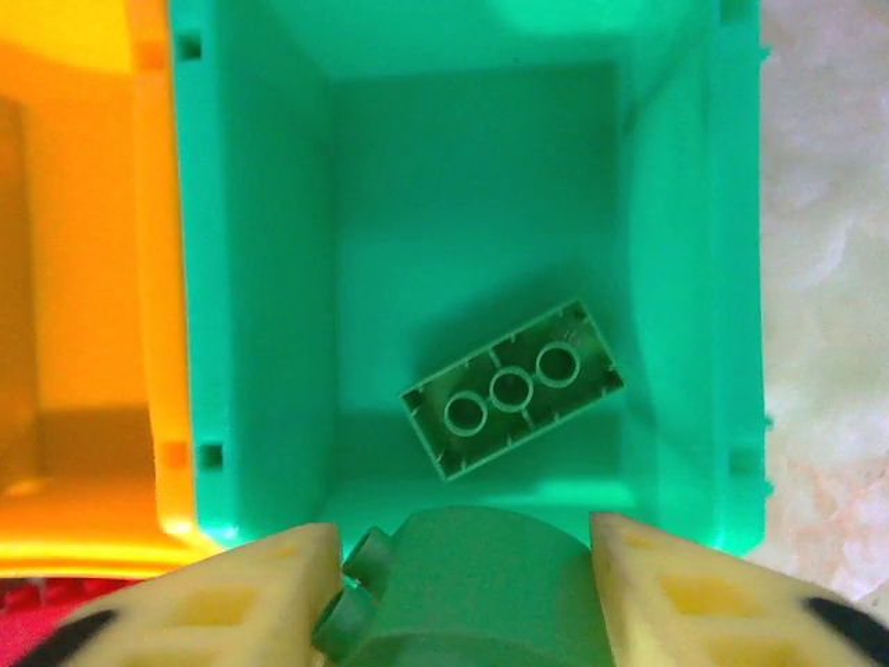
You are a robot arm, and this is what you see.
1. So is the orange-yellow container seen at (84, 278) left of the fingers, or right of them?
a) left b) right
a) left
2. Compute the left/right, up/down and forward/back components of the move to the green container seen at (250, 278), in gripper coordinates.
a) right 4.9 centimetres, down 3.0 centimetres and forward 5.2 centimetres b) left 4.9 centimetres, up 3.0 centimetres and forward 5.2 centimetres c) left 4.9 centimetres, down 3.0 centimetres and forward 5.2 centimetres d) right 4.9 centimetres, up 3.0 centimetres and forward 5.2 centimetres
b) left 4.9 centimetres, up 3.0 centimetres and forward 5.2 centimetres
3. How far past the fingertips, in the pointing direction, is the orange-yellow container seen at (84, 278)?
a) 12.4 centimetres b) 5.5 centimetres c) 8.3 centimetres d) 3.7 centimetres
a) 12.4 centimetres
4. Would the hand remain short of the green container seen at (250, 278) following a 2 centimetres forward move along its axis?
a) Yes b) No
a) Yes
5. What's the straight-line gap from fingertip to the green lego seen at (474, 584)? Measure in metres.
0.016 metres.
